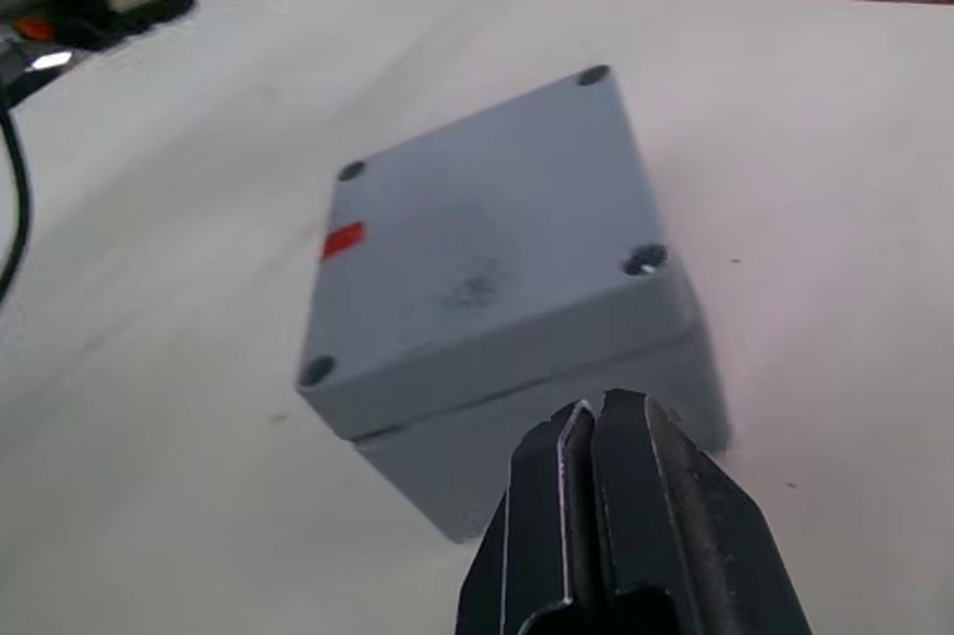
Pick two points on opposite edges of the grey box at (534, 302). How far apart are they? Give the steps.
Physical size ≈ 6.9 cm
Edges: (299, 388), (669, 253)
Size in the image = √((669 - 299)² + (388 - 253)²) = 394 px
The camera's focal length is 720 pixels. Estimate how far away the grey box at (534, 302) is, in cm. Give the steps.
Depth = focal length · physical size / size in the image = 720 · 6.9 / 394 = 12.6 cm
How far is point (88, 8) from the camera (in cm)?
18.3
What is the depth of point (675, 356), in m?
0.13
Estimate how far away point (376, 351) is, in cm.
12.6
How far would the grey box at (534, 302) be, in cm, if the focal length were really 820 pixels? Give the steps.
Depth = focal length · physical size / size in the image = 820 · 6.9 / 394 = 14.4 cm
